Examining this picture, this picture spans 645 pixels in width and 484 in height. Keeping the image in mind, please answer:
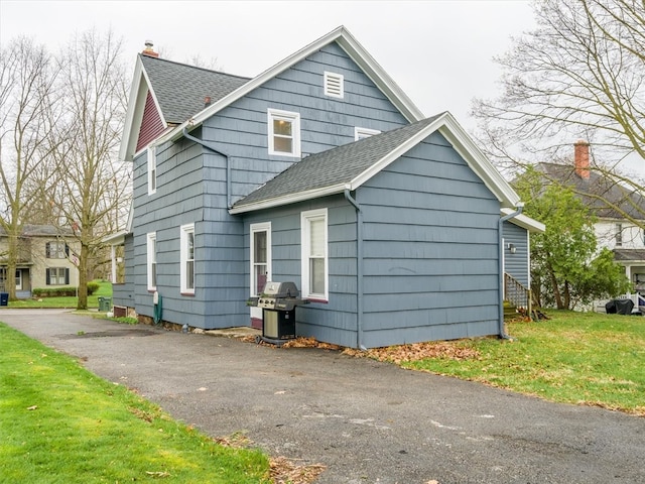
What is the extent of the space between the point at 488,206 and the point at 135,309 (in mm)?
12398

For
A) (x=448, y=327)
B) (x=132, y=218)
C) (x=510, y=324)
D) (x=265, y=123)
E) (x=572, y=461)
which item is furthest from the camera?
(x=132, y=218)

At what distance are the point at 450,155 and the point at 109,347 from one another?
7760 millimetres

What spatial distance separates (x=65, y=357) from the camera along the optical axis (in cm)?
884

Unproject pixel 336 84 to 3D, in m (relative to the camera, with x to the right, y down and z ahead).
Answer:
(0.37, -4.30, 14.42)

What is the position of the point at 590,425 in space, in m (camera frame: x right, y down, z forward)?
(2.62, 1.79, 5.18)

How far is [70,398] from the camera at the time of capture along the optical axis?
221 inches

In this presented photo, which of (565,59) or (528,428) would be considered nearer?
(528,428)

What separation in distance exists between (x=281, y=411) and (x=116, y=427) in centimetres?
166

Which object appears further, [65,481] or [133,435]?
[133,435]

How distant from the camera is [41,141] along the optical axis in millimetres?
30328

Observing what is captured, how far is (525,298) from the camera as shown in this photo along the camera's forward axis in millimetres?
19219

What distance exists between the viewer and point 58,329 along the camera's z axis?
14.4 meters

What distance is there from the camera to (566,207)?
66.1 feet

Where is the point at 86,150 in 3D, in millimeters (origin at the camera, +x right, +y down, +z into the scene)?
(-12081, -4662, 27047)

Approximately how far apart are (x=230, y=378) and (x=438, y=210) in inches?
214

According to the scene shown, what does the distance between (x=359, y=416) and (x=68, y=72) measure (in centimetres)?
2846

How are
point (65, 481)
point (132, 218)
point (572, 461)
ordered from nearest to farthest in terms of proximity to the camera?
point (65, 481)
point (572, 461)
point (132, 218)

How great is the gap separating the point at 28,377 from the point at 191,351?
3347 millimetres

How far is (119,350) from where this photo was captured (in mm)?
9930

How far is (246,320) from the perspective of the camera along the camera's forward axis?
506 inches

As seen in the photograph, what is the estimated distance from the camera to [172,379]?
284 inches

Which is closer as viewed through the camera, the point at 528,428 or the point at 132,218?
the point at 528,428
